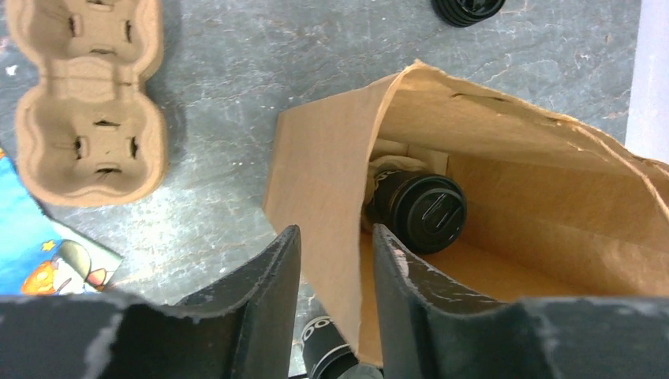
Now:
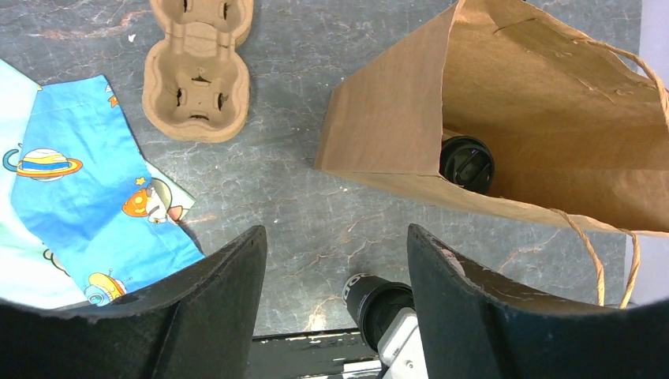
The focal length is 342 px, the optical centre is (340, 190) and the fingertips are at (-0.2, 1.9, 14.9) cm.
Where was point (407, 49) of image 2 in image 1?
[339, 114]
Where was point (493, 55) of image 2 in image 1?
[455, 111]
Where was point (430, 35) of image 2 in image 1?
[360, 109]
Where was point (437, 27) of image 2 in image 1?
[368, 101]
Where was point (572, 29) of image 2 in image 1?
[554, 113]
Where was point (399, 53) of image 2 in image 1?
[332, 113]
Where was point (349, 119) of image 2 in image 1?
[290, 167]
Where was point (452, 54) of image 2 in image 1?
[403, 107]
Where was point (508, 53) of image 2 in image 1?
[474, 111]
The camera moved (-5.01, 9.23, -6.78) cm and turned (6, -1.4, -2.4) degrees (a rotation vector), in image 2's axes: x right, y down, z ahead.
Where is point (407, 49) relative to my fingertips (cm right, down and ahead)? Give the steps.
Match in image 1: (339, 114)
Lens distortion: small
Without the rotation = (339, 114) rotated by (-6, 1.4, 2.4) degrees = (350, 151)
Disparity in y = 151 − 49 = 102 px
Pixels from centre = 151 − 190 = -39 px
Depth = (focal length × move down − pixels from centre × move ahead) / disparity = (342 × 9.23 − (-39) × (-6.78)) / 102 = (3156.66 − 264.42) / 102 = 2892.24 / 102 = 28.4 cm
Right of the camera = (x − centre x) × depth / focal length = (407 − 340) × 28.4 / 342 = 5.6 cm
Down from the camera = (y − centre y) × depth / focal length = (49 − 190) × 28.4 / 342 = -11.7 cm
From the fingertips = (right, down, depth) − fingertips = (5.6, -11.7, 28.4) − (-0.2, 1.9, 14.9) = (5.8, -13.6, 13.5) cm
Between the fingers? no
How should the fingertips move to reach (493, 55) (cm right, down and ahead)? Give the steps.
Match in image 1: (455, 111)
Lens distortion: small
Without the rotation = (455, 111) rotated by (-6, 1.4, 2.4) degrees = (465, 152)
Disparity in y = 152 − 55 = 97 px
Pixels from centre = 152 − 190 = -38 px
Depth = (focal length × move down − pixels from centre × move ahead) / disparity = (342 × 9.23 − (-38) × (-6.78)) / 97 = (3156.66 − 257.64) / 97 = 2899.02 / 97 = 29.9 cm
Right of the camera ≈ 13.5 cm
Down from the camera ≈ -11.9 cm
From the fingertips = (right, down, depth) − fingertips = (13.5, -11.9, 29.9) − (-0.2, 1.9, 14.9) = (13.7, -13.8, 15.0) cm
Between the fingers? no
